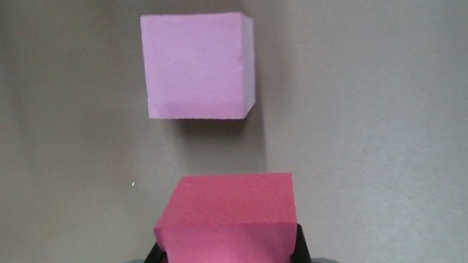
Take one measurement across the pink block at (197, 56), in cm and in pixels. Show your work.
True size ~ 6.1 cm
Edges: (196, 14), (200, 118)
Size in the image = sqrt((200 - 196)**2 + (118 - 14)**2) = 104 px
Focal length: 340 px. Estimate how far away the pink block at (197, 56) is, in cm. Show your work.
Distance = focal length * true size / size in the image = 340 * 6.1 / 104 = 19.9 cm
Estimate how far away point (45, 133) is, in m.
0.289
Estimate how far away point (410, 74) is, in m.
0.239
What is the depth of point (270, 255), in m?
0.138
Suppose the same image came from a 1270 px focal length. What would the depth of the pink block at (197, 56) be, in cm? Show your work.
Distance = focal length * true size / size in the image = 1270 * 6.1 / 104 = 74.5 cm
